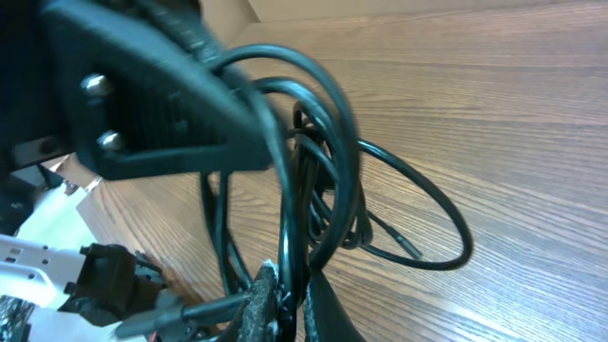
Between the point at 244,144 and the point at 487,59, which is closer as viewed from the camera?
the point at 244,144

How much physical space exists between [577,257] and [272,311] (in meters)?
0.382

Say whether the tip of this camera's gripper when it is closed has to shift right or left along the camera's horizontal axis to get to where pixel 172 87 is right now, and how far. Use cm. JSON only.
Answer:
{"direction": "left", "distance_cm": 3.9}

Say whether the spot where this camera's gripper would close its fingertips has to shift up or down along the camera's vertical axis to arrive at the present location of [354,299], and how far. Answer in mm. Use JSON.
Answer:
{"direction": "down", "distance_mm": 128}

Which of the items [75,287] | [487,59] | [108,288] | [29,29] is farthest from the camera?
[487,59]

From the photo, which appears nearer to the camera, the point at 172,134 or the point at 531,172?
the point at 172,134

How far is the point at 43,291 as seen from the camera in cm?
34.1

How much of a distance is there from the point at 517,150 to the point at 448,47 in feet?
0.871

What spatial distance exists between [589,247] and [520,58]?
1.033ft

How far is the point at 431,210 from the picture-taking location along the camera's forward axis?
0.405 metres

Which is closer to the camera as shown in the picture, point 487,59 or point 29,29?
point 29,29

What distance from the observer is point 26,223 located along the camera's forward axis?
2.608 metres

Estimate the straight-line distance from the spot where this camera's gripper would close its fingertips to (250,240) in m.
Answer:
0.432

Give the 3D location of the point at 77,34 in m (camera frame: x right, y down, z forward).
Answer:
(-0.067, -0.041, 0.092)

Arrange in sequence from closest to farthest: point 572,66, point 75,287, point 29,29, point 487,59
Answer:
point 29,29
point 75,287
point 572,66
point 487,59

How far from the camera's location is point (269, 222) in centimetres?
51.4

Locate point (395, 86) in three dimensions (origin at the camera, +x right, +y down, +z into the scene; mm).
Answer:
(175, -153, 571)

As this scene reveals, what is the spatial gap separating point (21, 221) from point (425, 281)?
135.88 inches

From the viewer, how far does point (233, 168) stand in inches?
4.02

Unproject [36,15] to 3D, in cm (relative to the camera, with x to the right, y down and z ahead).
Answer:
(-8.0, -4.6, 9.2)

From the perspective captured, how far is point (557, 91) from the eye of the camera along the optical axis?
42.6 centimetres

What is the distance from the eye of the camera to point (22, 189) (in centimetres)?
270.0

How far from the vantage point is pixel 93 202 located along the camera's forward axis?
81.9cm

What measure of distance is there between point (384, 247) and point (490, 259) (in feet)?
0.396

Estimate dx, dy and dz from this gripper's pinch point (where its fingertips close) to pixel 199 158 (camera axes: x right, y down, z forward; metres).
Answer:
(-0.034, -0.039, 0.010)

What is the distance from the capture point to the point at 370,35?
0.705 m

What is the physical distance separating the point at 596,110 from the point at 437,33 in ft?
1.021
